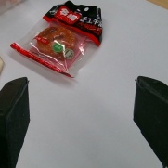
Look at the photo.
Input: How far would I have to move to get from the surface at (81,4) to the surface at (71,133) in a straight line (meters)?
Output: The 3D distance between the surface at (81,4) and the surface at (71,133) comes to 0.266 meters.
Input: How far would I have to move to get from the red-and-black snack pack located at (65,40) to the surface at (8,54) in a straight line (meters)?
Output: The 3D distance between the red-and-black snack pack located at (65,40) and the surface at (8,54) comes to 0.095 meters.
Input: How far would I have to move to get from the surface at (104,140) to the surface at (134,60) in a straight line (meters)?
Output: The 3D distance between the surface at (104,140) and the surface at (134,60) comes to 0.138 meters.
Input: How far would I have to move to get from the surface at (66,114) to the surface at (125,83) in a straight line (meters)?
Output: The 3D distance between the surface at (66,114) and the surface at (125,83) comes to 0.098 meters.
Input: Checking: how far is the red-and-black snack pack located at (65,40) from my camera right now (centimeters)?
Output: From the lens, the red-and-black snack pack located at (65,40) is about 30.9 centimeters away.
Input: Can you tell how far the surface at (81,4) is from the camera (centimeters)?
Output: Seen from the camera, the surface at (81,4) lies at a depth of 39.9 centimeters.
